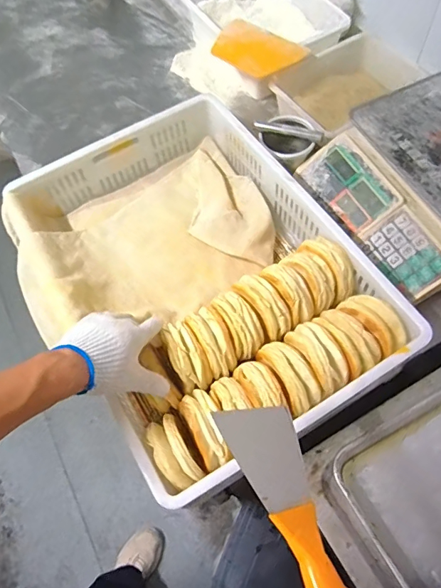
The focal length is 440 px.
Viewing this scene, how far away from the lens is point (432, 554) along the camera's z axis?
1.874 feet

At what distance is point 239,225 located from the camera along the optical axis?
2.606 ft

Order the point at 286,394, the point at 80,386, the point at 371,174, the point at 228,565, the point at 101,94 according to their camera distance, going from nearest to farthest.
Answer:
the point at 80,386
the point at 286,394
the point at 371,174
the point at 228,565
the point at 101,94

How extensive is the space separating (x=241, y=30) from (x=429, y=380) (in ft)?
2.70

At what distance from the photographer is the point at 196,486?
1.651 ft

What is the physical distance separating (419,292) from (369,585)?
1.399 ft

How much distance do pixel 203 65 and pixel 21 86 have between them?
0.46m

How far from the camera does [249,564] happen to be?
93.8cm

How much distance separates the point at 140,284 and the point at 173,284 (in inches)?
2.19

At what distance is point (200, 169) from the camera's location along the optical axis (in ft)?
2.81

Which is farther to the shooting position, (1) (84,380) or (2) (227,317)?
(2) (227,317)

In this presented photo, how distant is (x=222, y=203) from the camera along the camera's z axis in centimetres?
81.1

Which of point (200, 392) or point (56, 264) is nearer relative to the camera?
point (200, 392)

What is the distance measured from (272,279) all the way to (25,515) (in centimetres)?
124.3

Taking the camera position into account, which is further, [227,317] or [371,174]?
[371,174]

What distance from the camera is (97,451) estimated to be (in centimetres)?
142.3

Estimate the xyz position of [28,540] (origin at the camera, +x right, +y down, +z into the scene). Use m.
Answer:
(-0.600, 0.770, 1.330)

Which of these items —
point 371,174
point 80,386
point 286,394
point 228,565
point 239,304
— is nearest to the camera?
point 80,386

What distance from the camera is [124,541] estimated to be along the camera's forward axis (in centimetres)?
129.6

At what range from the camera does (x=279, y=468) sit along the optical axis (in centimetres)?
38.9

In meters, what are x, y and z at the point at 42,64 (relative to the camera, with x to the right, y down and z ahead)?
(-0.457, -0.588, 1.178)

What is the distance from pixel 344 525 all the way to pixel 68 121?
1002 millimetres

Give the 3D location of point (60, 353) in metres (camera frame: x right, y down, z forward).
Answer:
(-0.174, 0.065, 0.478)
